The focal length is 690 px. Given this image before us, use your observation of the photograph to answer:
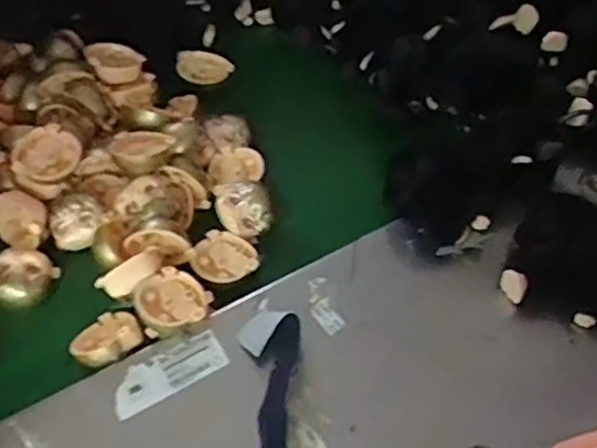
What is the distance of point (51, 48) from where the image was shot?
620 mm

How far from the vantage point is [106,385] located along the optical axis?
465 mm

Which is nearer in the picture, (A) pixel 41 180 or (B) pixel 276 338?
(B) pixel 276 338

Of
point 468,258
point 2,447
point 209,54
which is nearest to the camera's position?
point 2,447

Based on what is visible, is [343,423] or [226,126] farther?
[226,126]

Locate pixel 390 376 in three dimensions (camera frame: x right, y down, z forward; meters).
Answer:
(0.061, 0.102, 0.459)

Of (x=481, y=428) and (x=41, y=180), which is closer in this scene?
(x=481, y=428)

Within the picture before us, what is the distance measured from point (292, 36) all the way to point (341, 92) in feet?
0.282

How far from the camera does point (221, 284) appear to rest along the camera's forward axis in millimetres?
519

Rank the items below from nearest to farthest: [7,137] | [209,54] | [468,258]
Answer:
[468,258] → [7,137] → [209,54]

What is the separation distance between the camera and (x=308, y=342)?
1.556ft

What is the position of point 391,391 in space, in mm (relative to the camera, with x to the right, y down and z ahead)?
(61, 110, 454)

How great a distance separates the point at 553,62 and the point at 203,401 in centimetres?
40.9

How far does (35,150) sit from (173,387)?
0.225 m

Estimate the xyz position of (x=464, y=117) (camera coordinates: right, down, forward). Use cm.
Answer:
(14.5, -9.3, 59.9)

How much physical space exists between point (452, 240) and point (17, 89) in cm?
39.5

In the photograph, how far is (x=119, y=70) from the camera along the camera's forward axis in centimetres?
62.3

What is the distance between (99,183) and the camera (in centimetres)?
58.2

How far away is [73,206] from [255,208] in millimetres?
142

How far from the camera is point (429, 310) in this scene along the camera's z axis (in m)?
0.493

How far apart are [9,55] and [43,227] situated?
0.166 m

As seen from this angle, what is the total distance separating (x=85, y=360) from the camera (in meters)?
0.481

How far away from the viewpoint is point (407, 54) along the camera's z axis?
0.589 meters
